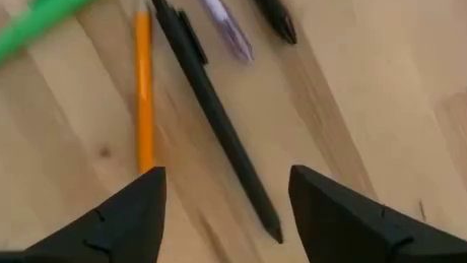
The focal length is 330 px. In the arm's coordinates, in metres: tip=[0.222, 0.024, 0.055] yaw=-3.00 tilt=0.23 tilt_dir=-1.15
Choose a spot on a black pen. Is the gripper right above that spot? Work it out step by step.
Black pen: pixel (216, 120)
Where the gripper would land: (233, 148)
Offset right in the image: about -0.009 m
Offset up in the image: about 0.014 m
Image right, in the arm's axes = (cos(yaw), sin(yaw)) = (cos(-3.00), sin(-3.00)) = (-0.990, -0.141)
Image up, in the arm's axes = (-sin(yaw), cos(yaw)) = (0.141, -0.990)
Move = offset right * image right + offset up * image up = -0.009 * (-0.990, -0.141) + 0.014 * (0.141, -0.990) = (0.011, -0.013) m
New position = tip + move = (0.222, 0.024) + (0.011, -0.013) = (0.233, 0.011) m
Length of the move = sqrt(0.011^2 + (-0.013)^2) = 0.017 m
Lined up (within 0.02 m)? 0.017 < 0.02, so yes
